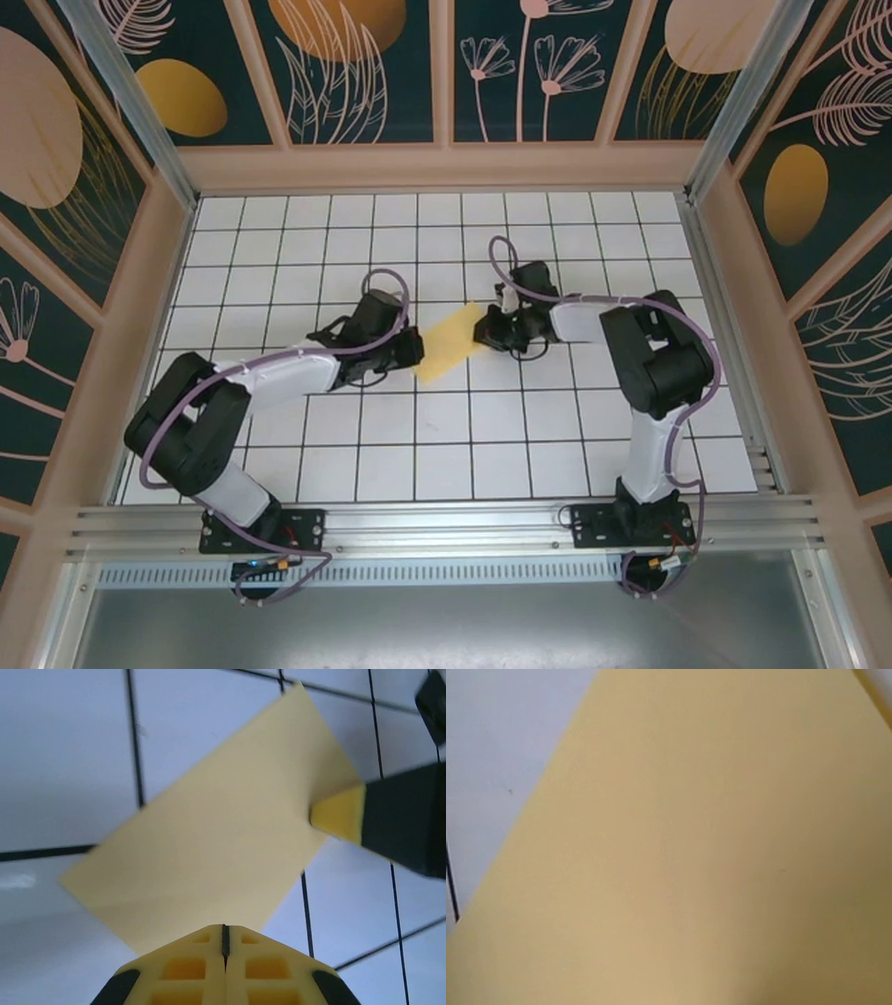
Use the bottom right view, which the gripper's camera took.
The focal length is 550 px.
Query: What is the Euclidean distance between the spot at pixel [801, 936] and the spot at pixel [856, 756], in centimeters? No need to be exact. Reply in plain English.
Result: The estimated distance from the spot at pixel [856, 756] to the spot at pixel [801, 936] is 3 cm.
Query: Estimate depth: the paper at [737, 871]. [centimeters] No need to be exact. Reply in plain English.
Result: The paper at [737, 871] appears at a camera distance of 8 cm.
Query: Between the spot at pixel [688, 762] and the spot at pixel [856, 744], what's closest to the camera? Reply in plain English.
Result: Checking the spot at pixel [688, 762] against the spot at pixel [856, 744], the one with less depth is the spot at pixel [856, 744].
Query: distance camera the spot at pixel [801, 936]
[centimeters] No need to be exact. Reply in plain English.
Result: In this image, the depth of the spot at pixel [801, 936] is roughly 8 cm.
